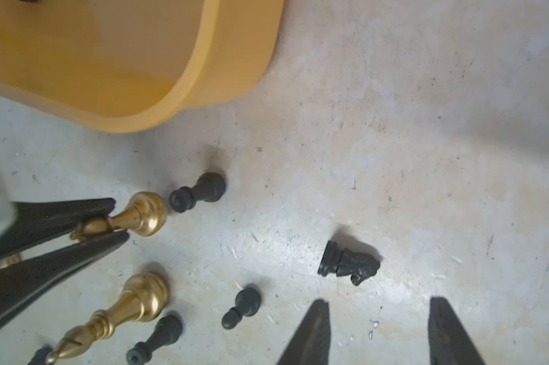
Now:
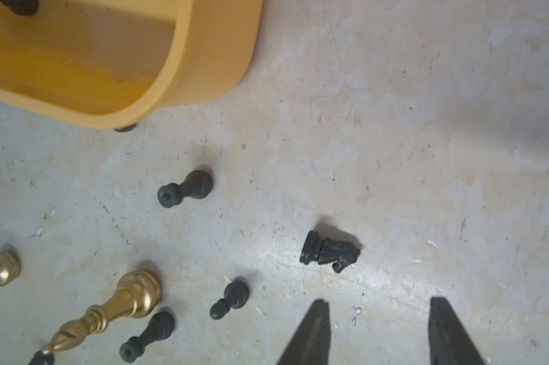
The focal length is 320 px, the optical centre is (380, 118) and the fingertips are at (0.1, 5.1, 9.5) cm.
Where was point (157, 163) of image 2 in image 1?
[167, 163]
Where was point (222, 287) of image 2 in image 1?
[233, 293]
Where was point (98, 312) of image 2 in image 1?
[104, 317]
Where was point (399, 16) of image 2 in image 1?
[431, 19]
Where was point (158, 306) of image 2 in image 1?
[166, 310]
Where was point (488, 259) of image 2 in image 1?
[515, 278]
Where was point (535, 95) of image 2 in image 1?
out of view
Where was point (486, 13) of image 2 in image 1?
[525, 20]
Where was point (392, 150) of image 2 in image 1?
[418, 160]
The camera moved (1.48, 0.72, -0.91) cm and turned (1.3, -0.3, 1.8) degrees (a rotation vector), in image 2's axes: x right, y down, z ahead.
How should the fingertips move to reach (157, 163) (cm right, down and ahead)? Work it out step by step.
Match in image 1: (167, 163)
Lens distortion: small
Corrected for the turn = (167, 163) rotated by (-1.3, 0.3, -1.8) degrees = (170, 177)
Disparity in y = 177 − 163 = 14 px
Pixels from centre = 177 − 118 = 59 px
Depth = (focal length × move down − pixels from centre × move ahead) ÷ disparity = (320 × 0.72 − 59 × (-0.91)) ÷ 14 = (230.4 − (-53.69)) ÷ 14 = 284.09 ÷ 14 = 20.3 cm
Right of the camera ≈ -14.2 cm
Down from the camera ≈ 2.6 cm
From the fingertips = (right, down, depth) − fingertips = (-14.2, 2.6, 20.3) − (0.1, 5.1, 9.5) = (-14.3, -2.5, 10.8) cm
Between the fingers? no
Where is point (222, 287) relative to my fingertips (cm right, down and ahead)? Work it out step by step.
Match in image 1: (233, 293)
Lens distortion: small
Corrected for the turn = (233, 293) rotated by (-1.3, 0.3, -1.8) degrees = (239, 307)
Disparity in y = 307 − 287 = 20 px
Pixels from centre = 307 − 118 = 189 px
Depth = (focal length × move down − pixels from centre × move ahead) ÷ disparity = (320 × 0.72 − 189 × (-0.91)) ÷ 20 = (230.4 − (-171.99)) ÷ 20 = 402.39 ÷ 20 = 20.1 cm
Right of the camera ≈ -9.9 cm
Down from the camera ≈ 9.9 cm
From the fingertips = (right, down, depth) − fingertips = (-9.9, 9.9, 20.1) − (0.1, 5.1, 9.5) = (-10.0, 4.8, 10.6) cm
Between the fingers? no
